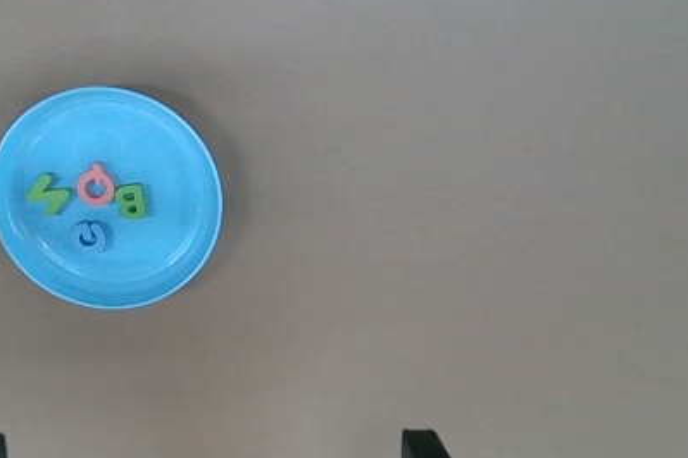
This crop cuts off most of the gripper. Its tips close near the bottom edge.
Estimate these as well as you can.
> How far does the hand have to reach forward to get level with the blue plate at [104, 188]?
0.421 m.
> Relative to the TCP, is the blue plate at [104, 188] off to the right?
Nope.
